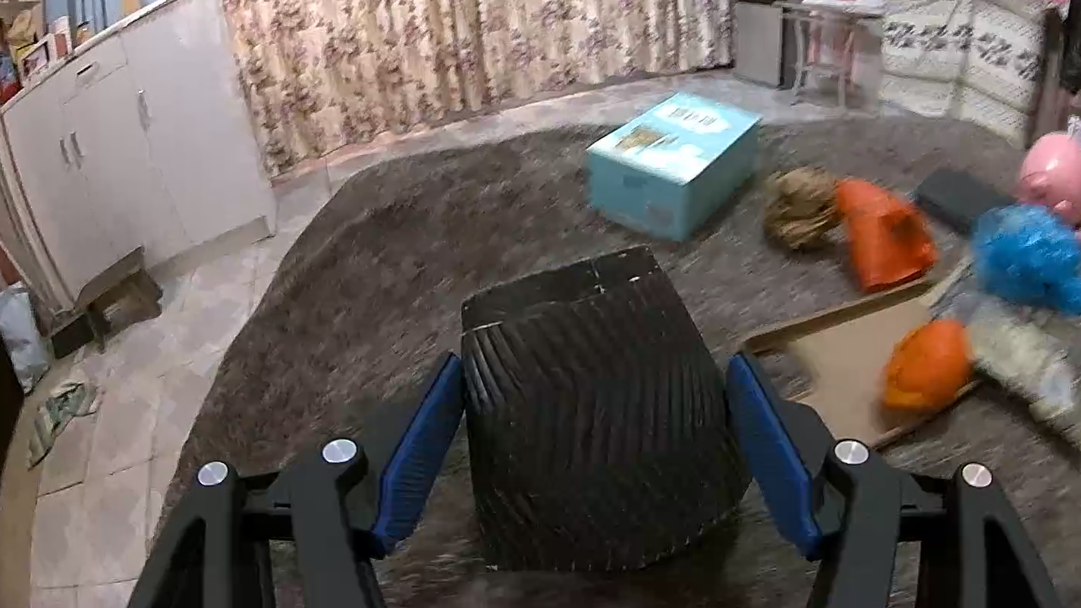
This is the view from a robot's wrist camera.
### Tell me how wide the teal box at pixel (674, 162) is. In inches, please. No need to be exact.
3 in

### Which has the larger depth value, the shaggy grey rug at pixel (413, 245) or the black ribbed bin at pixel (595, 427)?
The shaggy grey rug

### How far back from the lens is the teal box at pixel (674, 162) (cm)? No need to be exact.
27 cm

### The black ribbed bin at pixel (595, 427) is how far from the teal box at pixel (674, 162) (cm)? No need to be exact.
20 cm

